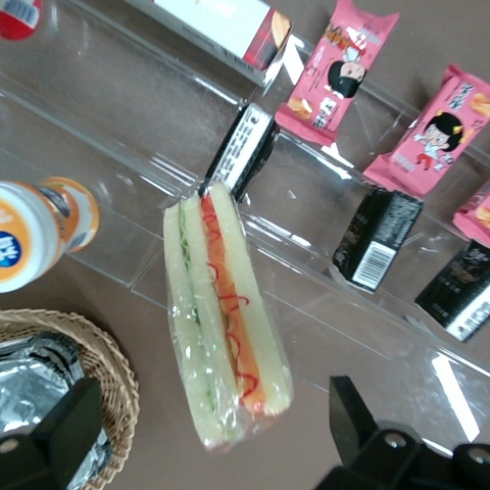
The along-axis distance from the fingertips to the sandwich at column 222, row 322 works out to 5 cm.
